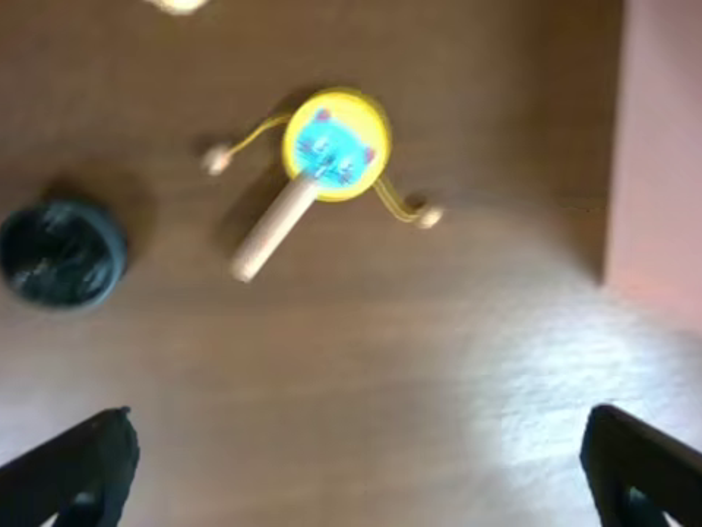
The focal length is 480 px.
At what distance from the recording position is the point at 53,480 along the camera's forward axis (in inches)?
2.83

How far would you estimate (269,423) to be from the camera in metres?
0.271

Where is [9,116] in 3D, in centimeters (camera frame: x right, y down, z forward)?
(-15.6, -6.7, 21.8)

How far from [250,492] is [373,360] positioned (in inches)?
4.21

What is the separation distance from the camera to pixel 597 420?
89 mm

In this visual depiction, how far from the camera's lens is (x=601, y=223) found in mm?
272

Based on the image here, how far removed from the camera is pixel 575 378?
0.294m

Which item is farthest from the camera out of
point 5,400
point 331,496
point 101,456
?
point 331,496

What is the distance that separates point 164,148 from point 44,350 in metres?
0.120

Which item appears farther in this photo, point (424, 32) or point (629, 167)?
point (629, 167)

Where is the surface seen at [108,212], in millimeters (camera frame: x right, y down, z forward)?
(-118, -25, 233)

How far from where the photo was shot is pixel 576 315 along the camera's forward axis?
284mm

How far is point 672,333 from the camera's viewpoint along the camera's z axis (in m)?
0.296

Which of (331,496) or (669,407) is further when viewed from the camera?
(669,407)

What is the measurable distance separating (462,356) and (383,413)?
0.189ft

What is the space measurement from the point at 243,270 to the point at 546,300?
0.175 meters

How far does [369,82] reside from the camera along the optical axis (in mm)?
237

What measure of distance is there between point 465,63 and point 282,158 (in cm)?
10.5

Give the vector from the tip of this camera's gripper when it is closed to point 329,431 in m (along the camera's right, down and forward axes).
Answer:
(-0.014, 0.064, 0.182)

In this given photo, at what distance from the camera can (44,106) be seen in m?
0.219

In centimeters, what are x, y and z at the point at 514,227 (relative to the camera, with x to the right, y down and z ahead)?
(9.2, -2.0, 26.5)

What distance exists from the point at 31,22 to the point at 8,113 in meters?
0.041

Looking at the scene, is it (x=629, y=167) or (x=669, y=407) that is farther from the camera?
(x=669, y=407)

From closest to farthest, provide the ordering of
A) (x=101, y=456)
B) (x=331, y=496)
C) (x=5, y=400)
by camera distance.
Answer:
(x=101, y=456) < (x=5, y=400) < (x=331, y=496)

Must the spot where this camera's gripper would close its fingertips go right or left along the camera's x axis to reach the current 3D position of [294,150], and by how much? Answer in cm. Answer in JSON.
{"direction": "left", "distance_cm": 2.8}

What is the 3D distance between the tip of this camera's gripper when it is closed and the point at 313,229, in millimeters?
164

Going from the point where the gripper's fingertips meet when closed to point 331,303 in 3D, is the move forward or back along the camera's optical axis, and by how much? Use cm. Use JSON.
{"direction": "forward", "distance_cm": 16.5}
